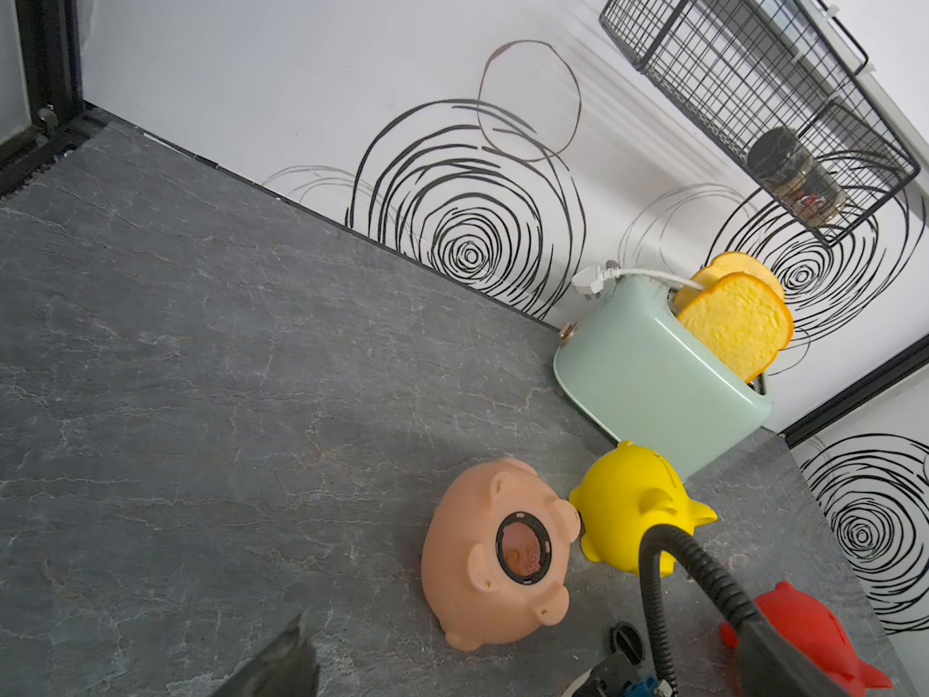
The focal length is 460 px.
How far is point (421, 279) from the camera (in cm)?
56.8
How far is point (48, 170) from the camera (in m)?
0.38
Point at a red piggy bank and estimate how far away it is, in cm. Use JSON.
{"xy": [808, 629], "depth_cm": 42.9}
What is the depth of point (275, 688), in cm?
8.0
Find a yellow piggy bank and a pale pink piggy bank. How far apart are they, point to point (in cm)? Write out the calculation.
Yellow piggy bank: at (635, 510), depth ≈ 40.6 cm
Pale pink piggy bank: at (482, 558), depth ≈ 27.8 cm
Gap across the image ≈ 12.4 cm
Depth gap = 40.6 − 27.8 = 12.8 cm
Straight-line distance = √(gap across the image² + depth gap²) = √(12.4² + 12.8²) = 17.8 cm
